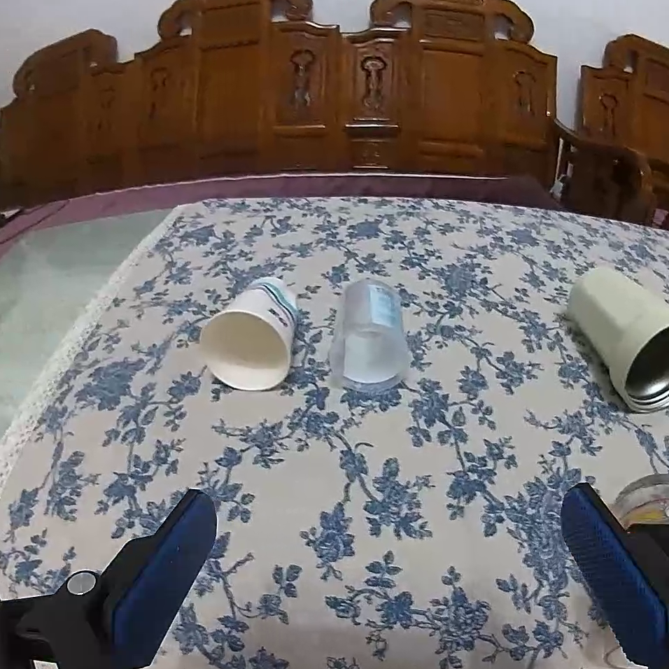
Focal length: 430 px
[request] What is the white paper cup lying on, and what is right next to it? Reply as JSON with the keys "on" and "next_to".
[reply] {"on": "floral tablecloth", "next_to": "clear plastic cup"}
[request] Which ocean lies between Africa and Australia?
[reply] The Indian Ocean lies between Africa and Australia.
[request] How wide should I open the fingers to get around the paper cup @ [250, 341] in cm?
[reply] About 8.7 cm.
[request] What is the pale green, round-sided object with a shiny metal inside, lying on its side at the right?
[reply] It is an open metal tumbler or flask.
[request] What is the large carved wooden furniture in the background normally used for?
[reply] Sitting on
